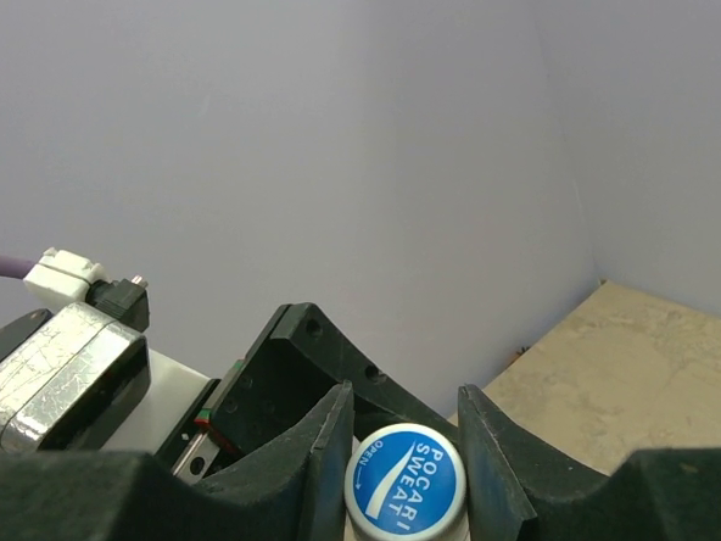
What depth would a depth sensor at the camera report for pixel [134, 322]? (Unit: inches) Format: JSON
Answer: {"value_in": 7.1}
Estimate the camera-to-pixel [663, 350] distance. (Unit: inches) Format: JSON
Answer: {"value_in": 29.6}
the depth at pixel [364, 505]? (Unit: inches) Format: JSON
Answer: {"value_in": 4.2}
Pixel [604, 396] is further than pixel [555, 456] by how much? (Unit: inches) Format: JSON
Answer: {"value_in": 25.7}
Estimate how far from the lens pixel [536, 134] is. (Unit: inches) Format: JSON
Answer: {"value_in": 31.7}
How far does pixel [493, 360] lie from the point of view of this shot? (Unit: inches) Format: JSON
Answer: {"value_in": 35.0}
